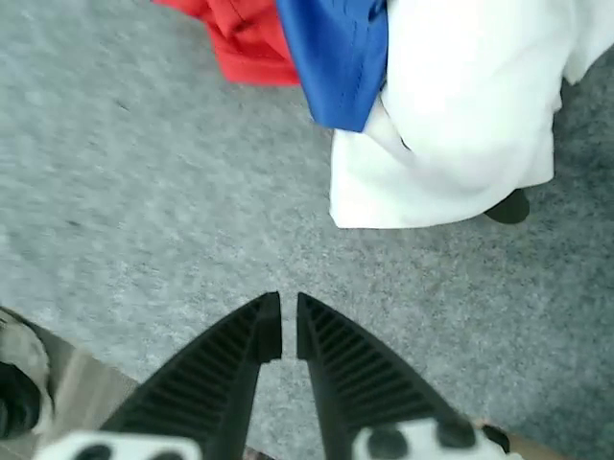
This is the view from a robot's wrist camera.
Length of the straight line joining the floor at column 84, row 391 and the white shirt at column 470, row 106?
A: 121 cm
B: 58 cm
A
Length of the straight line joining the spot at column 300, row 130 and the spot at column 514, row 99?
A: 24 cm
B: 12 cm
B
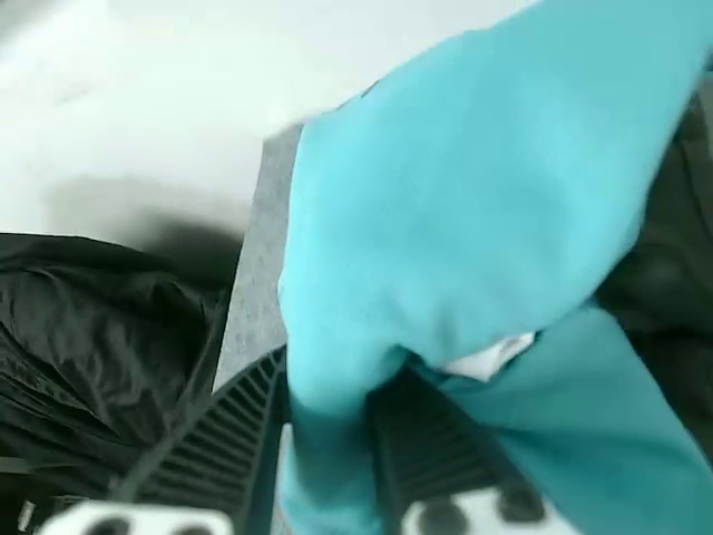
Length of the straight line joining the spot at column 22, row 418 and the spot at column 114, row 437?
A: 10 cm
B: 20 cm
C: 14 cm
A
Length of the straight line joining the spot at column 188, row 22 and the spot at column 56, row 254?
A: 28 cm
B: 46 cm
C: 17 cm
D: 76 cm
A
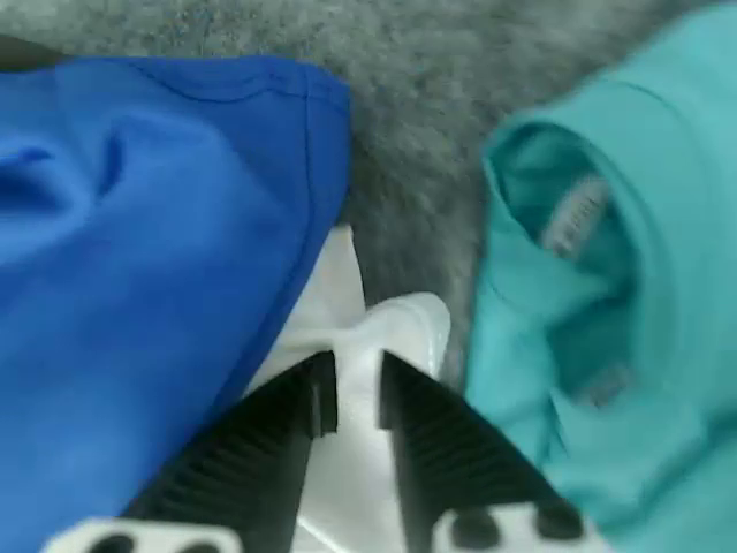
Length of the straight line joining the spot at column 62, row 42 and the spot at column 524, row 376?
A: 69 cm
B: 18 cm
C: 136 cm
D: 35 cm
B
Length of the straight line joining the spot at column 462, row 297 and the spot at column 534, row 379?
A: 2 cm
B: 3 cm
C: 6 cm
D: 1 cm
B
